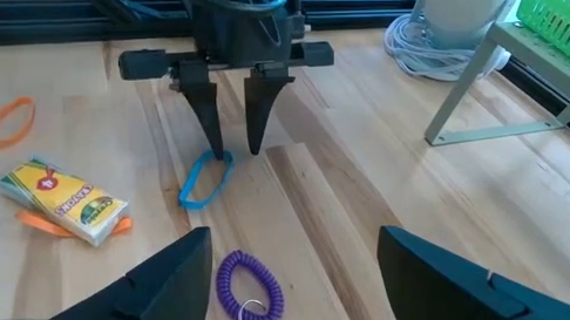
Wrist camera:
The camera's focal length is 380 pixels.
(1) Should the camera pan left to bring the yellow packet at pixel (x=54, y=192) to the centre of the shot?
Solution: Yes.
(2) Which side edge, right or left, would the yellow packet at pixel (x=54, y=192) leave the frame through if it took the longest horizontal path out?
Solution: Right.
